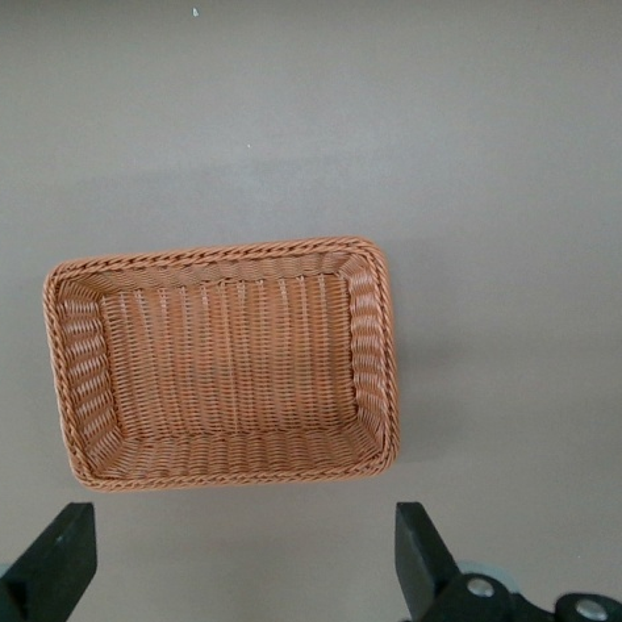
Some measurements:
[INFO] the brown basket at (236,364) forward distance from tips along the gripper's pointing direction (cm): 40.1
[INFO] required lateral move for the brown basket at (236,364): left
